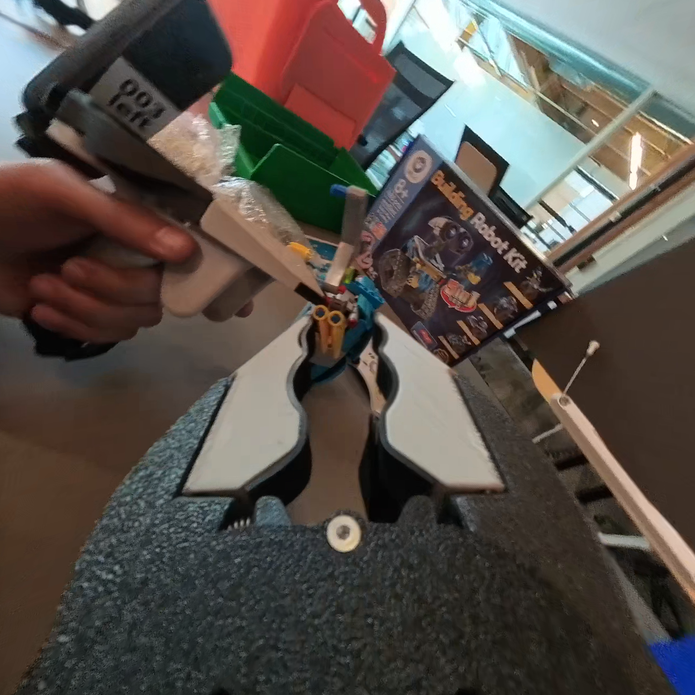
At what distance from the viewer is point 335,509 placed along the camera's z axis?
0.805ft

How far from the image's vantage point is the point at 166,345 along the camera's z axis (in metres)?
0.242

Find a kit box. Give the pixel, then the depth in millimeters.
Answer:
[470, 270], 446 millimeters

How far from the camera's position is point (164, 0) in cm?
14.1

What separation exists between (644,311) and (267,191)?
53.1 centimetres

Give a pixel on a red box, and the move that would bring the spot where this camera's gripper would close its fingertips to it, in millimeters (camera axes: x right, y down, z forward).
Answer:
(319,56), offset (-48, -499, 363)

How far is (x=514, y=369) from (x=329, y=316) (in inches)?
143.41

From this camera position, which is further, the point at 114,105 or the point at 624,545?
the point at 624,545

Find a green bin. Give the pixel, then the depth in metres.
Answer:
(293, 161), 0.428 metres

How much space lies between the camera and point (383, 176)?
123.18 inches

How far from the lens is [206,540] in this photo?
5.1cm

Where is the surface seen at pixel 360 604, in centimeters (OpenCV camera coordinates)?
(0.2, 3.8, 4.3)

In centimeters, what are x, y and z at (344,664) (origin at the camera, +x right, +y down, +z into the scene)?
(0.0, 4.2, 3.8)

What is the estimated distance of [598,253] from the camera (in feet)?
9.938

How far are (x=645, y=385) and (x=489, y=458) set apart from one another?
42.6 cm

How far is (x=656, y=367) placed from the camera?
34.8 cm

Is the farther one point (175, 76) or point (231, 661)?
point (175, 76)

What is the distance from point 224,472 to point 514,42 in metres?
6.083

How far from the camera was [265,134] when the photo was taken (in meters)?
0.568

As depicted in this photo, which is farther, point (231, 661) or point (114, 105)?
point (114, 105)
